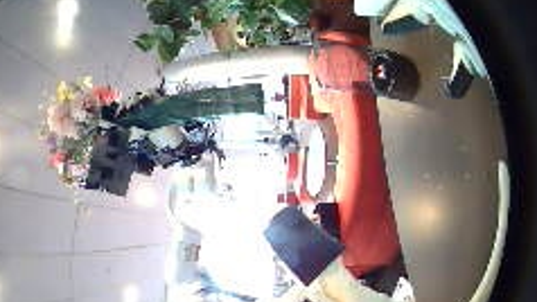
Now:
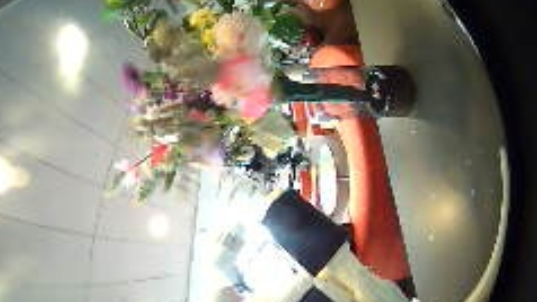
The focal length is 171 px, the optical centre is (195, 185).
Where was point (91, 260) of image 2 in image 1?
[76, 227]
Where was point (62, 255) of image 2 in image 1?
[47, 223]
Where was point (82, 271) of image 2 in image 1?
[67, 239]
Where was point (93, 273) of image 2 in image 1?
[78, 241]
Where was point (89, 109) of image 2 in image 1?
[80, 70]
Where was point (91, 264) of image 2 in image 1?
[76, 232]
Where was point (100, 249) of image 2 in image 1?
[85, 216]
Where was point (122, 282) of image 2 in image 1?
[107, 251]
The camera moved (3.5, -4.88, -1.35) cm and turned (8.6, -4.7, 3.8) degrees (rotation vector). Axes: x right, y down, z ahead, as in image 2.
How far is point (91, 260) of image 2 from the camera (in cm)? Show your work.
Match in image 1: (76, 227)
Lens distortion: too large to triangulate
Depth ~ 160.4 cm
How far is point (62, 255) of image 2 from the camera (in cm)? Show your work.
Match in image 1: (47, 223)
Lens distortion: too large to triangulate
Depth ~ 130.7 cm
